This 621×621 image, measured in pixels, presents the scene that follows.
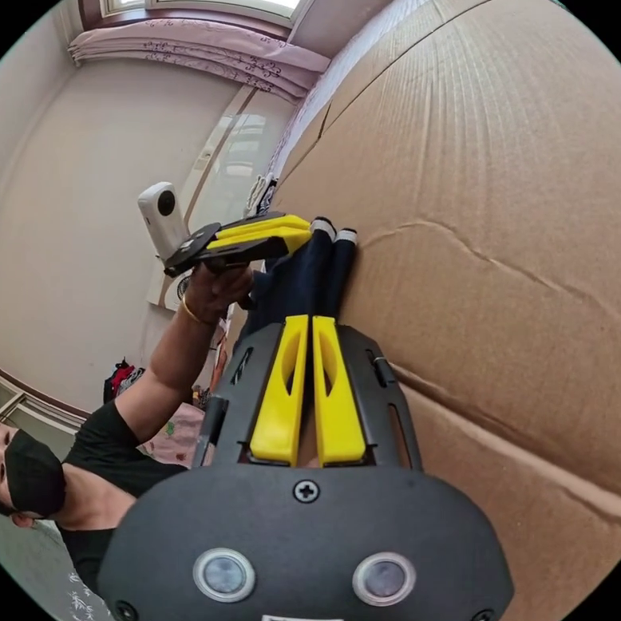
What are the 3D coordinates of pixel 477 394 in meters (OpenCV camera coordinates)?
(0.096, 0.046, 0.102)

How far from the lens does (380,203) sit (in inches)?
9.66

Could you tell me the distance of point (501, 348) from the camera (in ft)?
0.32

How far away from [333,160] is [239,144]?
7.035ft

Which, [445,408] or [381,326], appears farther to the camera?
[381,326]

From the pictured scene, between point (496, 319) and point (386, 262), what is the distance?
4.78 inches

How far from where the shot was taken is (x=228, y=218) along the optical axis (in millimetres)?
1966

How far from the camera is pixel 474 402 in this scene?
102mm

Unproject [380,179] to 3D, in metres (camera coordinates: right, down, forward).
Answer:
(0.091, -0.171, 0.259)

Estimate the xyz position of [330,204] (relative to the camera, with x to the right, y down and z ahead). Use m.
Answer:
(0.038, -0.196, 0.391)

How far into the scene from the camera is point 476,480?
0.08 metres

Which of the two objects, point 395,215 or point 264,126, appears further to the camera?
point 264,126

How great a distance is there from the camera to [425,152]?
19.0cm

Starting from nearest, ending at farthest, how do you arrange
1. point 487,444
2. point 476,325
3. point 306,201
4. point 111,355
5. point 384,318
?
point 487,444 → point 476,325 → point 384,318 → point 306,201 → point 111,355

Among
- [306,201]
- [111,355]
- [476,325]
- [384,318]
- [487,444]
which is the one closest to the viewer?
[487,444]

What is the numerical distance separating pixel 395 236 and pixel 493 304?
0.401ft

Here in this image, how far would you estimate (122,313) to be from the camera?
179.4 cm

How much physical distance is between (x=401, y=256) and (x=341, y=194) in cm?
23.1

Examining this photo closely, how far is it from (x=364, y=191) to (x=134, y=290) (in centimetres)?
238.8

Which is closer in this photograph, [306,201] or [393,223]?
[393,223]

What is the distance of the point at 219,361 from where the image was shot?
1.65m

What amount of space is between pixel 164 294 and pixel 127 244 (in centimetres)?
67.9

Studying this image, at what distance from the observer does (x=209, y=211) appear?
1.92 metres
